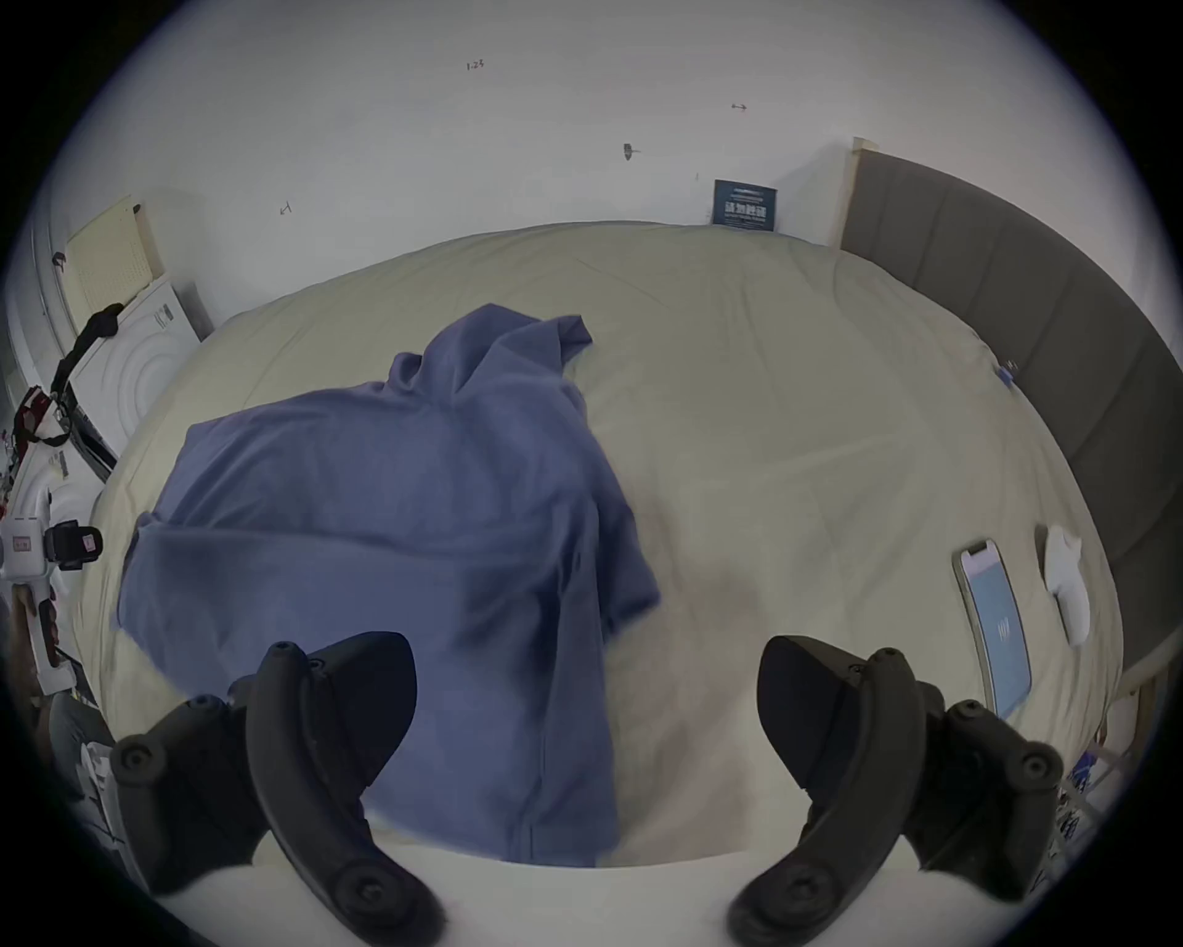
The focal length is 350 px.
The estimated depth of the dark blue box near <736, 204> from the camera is 67.7 centimeters.
